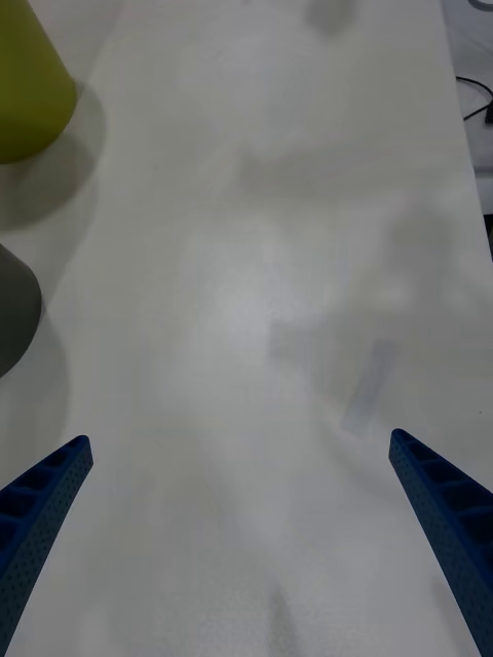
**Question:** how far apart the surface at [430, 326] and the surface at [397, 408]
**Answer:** 2.9 in

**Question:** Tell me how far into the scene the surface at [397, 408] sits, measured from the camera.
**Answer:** 12.7 in

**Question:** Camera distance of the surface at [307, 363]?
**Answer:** 13.6 in

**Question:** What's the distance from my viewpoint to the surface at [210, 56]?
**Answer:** 18.9 in

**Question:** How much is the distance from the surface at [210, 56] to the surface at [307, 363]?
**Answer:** 15.5 in

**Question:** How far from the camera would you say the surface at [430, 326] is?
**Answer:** 13.2 in

